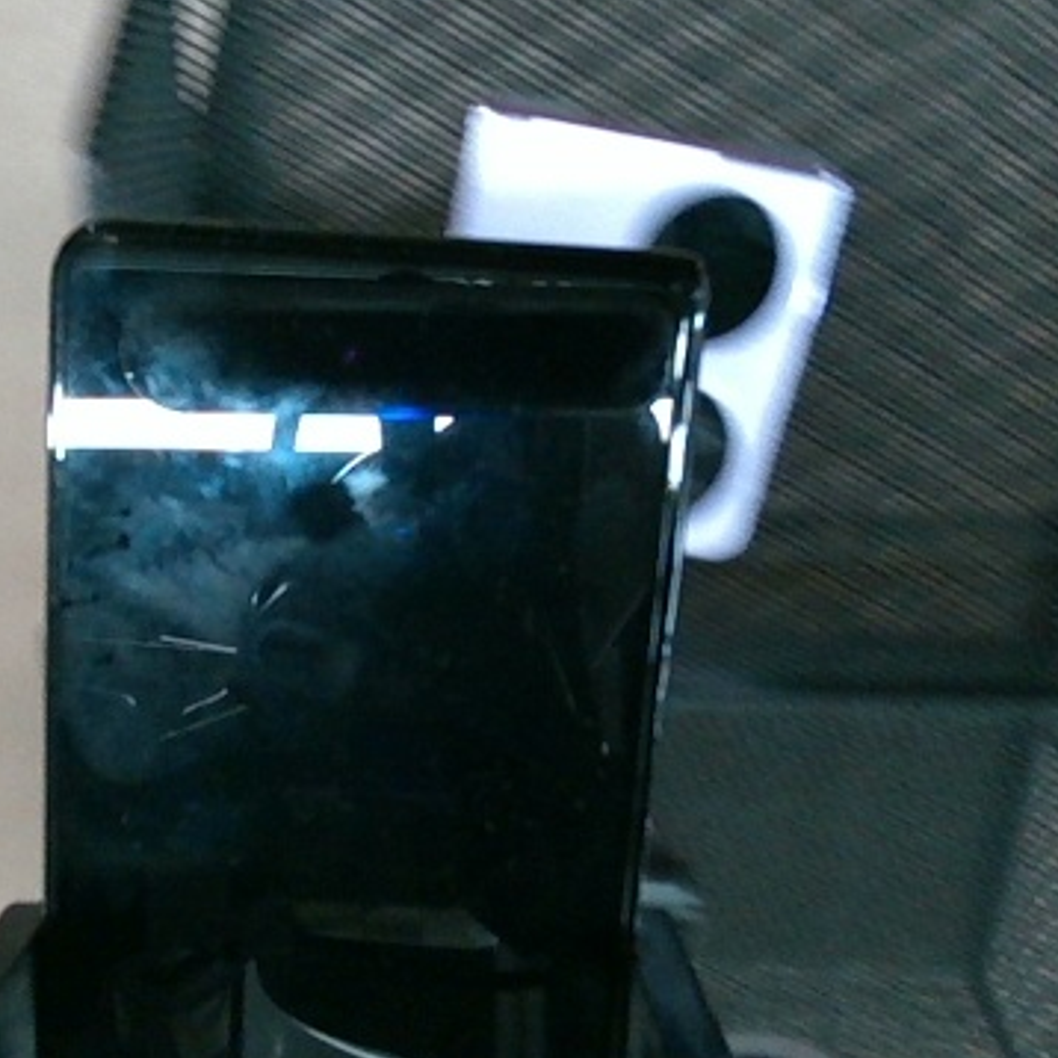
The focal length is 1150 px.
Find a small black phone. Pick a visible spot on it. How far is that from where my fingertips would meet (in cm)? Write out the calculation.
Where the fingertips would meet: at (345, 950), depth: about 16.4 cm
Small black phone: at (364, 477), depth: about 12.6 cm
Forward = object depth - fingertip depth = 12.6 - 16.4 = -3.8 cm
Right of the fingertips: about 0.5 cm
Down from the fingertips: about -6.6 cm
Distance = sqrt(forward^2 + right^2 + down^2) = sqrt((-3.8)^2 + 0.5^2 + (-6.6)^2) = 7.6 cm
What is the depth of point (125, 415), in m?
0.13
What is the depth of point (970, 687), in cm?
18.6
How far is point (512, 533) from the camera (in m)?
0.13
